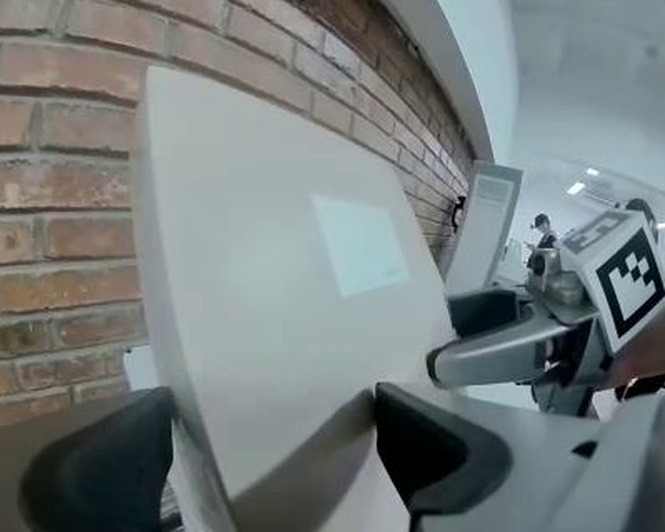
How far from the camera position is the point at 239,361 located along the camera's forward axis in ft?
0.215

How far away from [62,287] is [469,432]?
349 millimetres

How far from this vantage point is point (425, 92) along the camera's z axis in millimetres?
702

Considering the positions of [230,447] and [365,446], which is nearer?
[230,447]

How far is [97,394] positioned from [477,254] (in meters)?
0.531

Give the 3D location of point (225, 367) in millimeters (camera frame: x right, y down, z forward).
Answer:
(-28, 28, 62)

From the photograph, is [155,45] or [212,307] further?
[155,45]

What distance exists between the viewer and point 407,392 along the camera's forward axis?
8.0 centimetres

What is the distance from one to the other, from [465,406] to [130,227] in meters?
0.326

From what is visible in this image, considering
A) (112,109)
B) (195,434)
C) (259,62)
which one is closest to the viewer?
(195,434)

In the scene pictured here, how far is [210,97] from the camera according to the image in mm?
88

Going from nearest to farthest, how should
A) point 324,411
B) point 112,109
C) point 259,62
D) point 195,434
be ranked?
point 195,434, point 324,411, point 112,109, point 259,62

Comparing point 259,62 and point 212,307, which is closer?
point 212,307

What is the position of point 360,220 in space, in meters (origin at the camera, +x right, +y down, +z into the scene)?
(0.015, -0.023, 0.129)

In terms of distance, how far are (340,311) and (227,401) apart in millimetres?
56

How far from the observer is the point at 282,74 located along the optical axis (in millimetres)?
319

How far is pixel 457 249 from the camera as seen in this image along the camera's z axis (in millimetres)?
297

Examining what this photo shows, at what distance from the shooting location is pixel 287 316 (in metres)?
0.083

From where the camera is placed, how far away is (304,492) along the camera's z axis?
2.60 inches

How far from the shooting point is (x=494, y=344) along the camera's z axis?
145 mm

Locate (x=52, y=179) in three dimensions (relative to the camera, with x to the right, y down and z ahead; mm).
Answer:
(-267, -89, 144)

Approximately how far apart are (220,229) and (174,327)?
1.33 inches

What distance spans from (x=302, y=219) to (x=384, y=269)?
0.052 m
